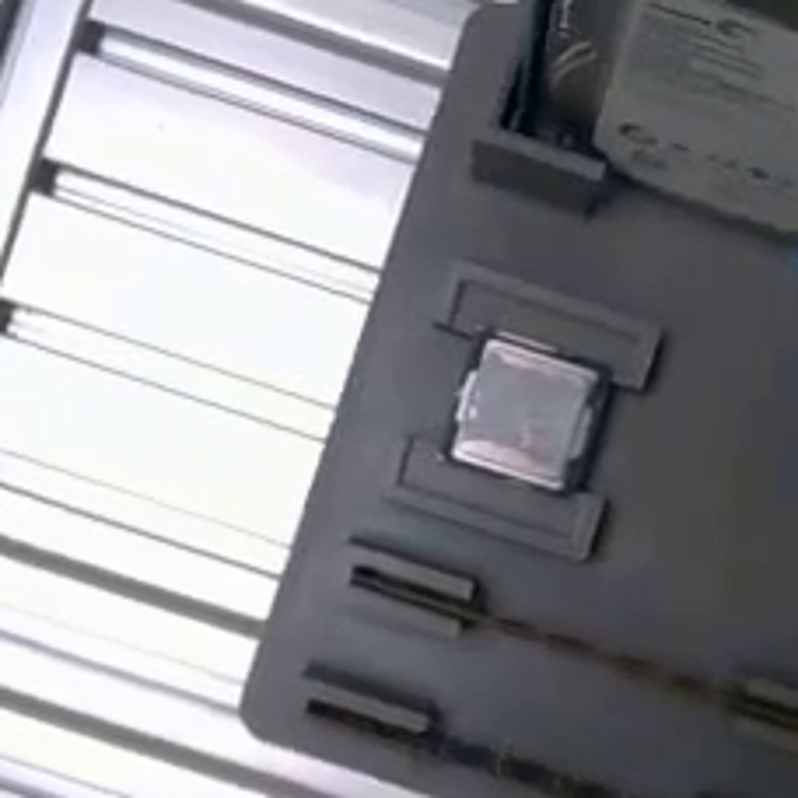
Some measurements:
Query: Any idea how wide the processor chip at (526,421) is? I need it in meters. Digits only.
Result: 0.036
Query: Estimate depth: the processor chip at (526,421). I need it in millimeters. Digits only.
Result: 356
